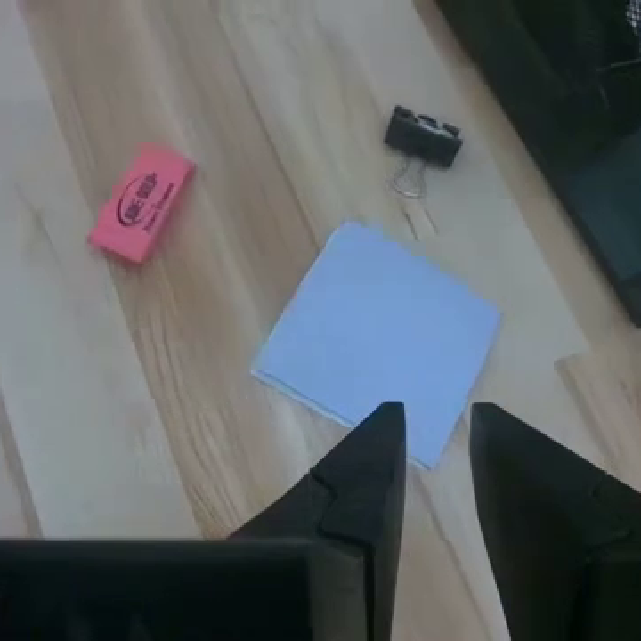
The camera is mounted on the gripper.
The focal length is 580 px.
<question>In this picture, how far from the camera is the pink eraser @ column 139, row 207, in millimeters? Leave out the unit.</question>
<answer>215</answer>
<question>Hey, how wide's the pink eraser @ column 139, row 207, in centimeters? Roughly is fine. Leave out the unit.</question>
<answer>2</answer>
